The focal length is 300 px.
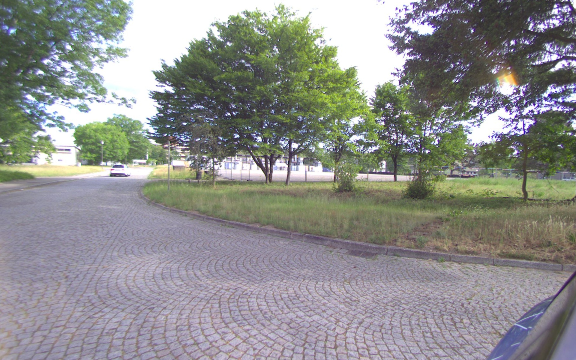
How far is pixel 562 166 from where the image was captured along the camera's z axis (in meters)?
12.3

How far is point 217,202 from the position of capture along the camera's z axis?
9.72 meters

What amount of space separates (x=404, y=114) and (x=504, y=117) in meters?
13.1

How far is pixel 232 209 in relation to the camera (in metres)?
9.26

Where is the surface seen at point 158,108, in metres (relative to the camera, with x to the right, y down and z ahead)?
(-9.14, -4.76, 21.61)

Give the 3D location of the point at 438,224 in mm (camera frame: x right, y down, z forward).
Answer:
(3969, 1180, 7669)

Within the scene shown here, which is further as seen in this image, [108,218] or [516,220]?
[108,218]

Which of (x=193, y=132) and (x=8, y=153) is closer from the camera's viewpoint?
(x=193, y=132)

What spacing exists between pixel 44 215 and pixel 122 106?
18520 millimetres

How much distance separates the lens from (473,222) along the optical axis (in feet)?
23.8

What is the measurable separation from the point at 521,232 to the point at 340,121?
1786 centimetres

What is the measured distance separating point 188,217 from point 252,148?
30.8ft

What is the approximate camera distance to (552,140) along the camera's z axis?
10.2 metres

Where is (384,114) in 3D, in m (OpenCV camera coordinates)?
(9.19, -5.46, 27.26)

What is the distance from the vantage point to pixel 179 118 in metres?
19.0

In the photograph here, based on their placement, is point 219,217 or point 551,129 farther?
point 551,129

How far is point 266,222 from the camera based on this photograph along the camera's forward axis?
7700 millimetres

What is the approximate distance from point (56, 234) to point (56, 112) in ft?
79.3

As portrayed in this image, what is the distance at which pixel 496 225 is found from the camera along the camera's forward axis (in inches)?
270

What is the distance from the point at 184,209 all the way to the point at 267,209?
300 cm

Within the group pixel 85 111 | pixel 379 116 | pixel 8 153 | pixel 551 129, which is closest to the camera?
pixel 551 129

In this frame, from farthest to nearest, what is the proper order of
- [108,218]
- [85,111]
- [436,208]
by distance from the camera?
1. [85,111]
2. [436,208]
3. [108,218]

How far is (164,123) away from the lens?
61.2 ft
